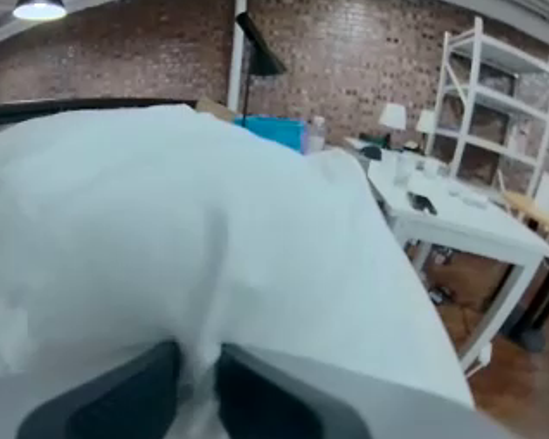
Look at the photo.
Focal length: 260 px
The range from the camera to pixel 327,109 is 2724 mm.
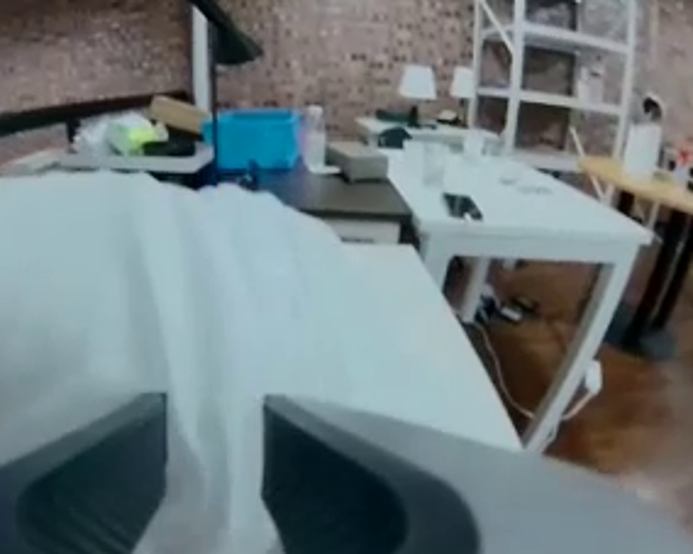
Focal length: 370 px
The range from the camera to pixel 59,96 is 2365 mm.
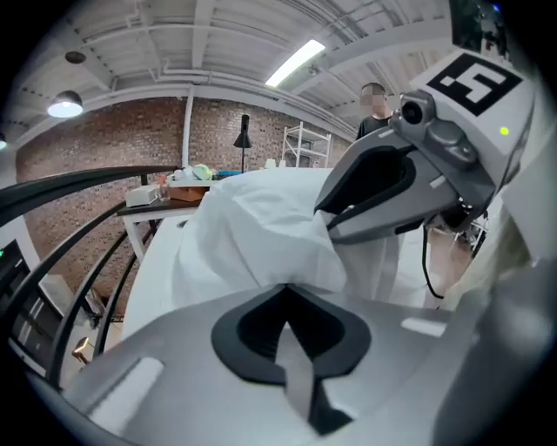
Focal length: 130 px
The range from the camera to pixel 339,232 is 93 mm.
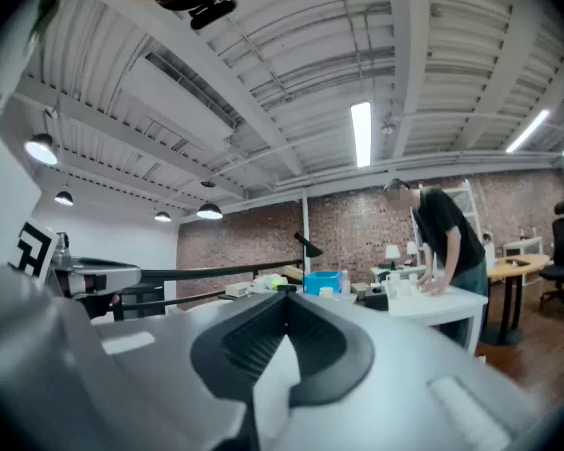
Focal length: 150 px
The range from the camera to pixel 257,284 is 1051 mm.
